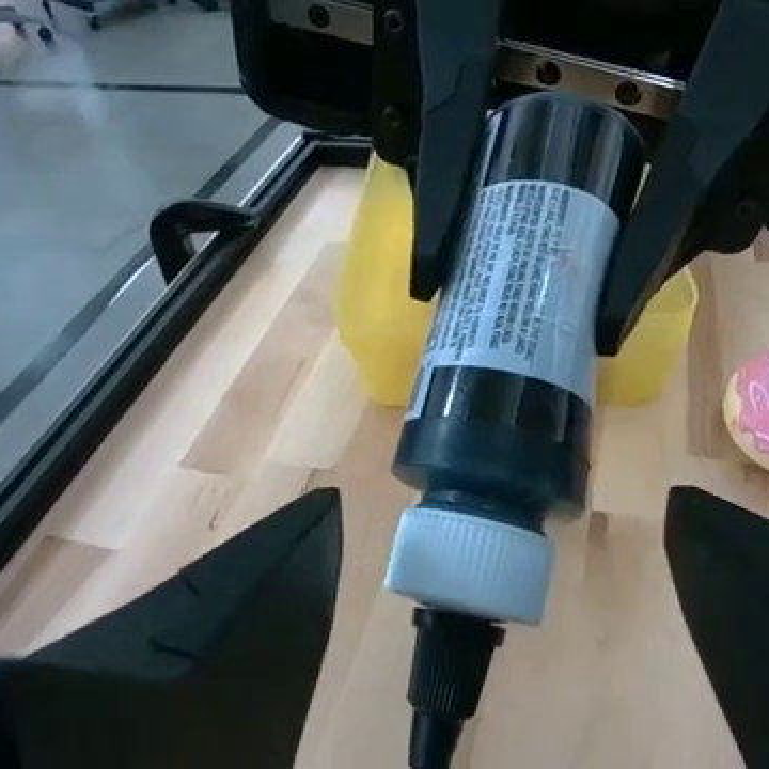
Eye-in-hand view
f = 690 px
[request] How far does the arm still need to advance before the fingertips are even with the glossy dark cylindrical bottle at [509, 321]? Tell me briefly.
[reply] Close to 0.014 m.
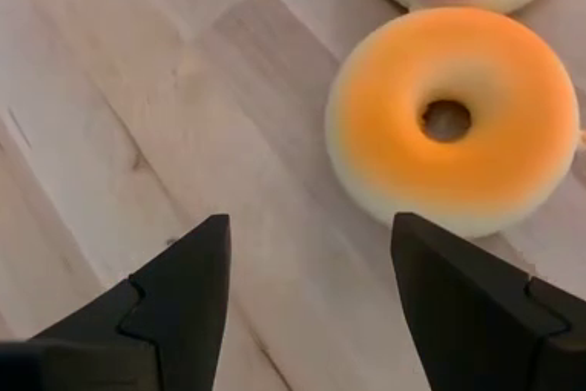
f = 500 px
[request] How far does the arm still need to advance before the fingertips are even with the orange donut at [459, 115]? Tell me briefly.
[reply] Close to 0.080 m.
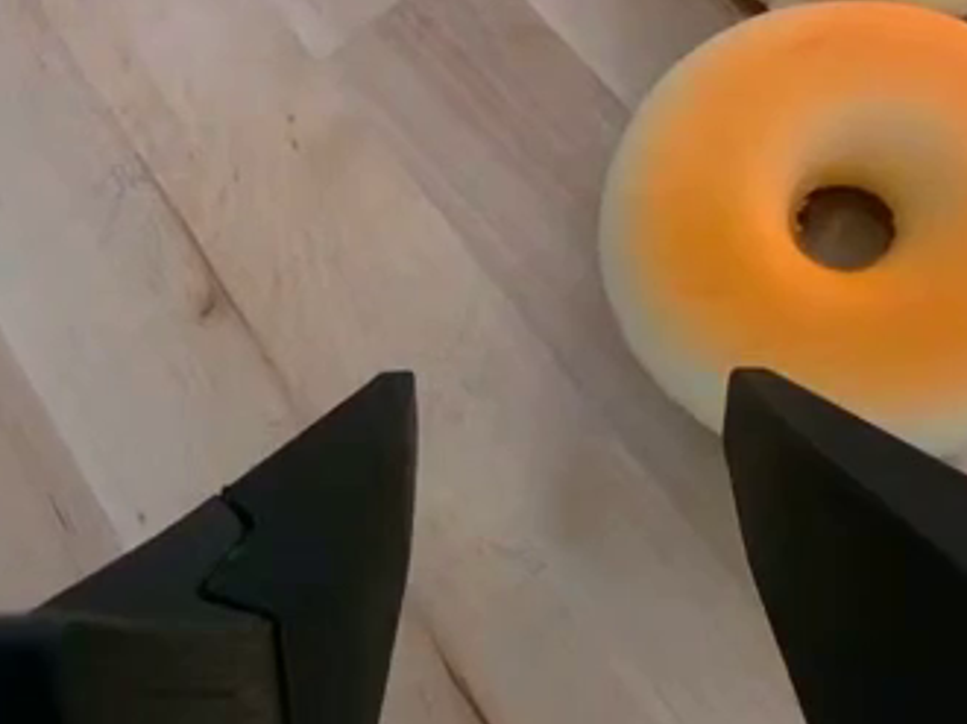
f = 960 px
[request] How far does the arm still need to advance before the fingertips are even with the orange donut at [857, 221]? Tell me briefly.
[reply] Close to 0.070 m.
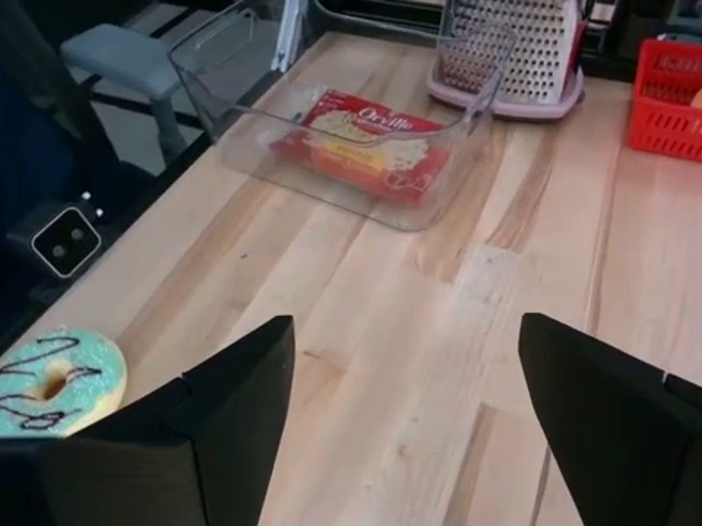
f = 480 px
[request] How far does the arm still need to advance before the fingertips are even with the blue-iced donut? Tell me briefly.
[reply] Close to 0.152 m.
